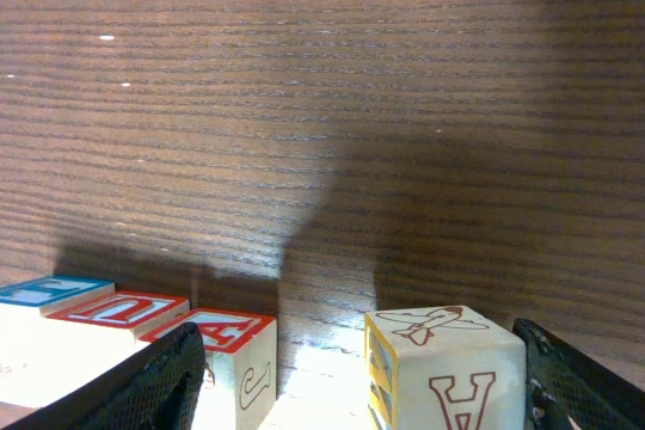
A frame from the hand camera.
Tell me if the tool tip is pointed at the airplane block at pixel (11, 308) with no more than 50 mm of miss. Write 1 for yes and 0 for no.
0
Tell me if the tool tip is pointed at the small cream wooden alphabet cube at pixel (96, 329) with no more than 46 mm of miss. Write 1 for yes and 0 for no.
0
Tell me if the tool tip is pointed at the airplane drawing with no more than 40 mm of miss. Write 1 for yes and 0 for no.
1
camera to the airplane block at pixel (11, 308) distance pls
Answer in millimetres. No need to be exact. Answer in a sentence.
The depth is 111 mm.
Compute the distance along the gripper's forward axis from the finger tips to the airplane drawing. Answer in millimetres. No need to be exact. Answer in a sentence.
That'd be 10 mm.
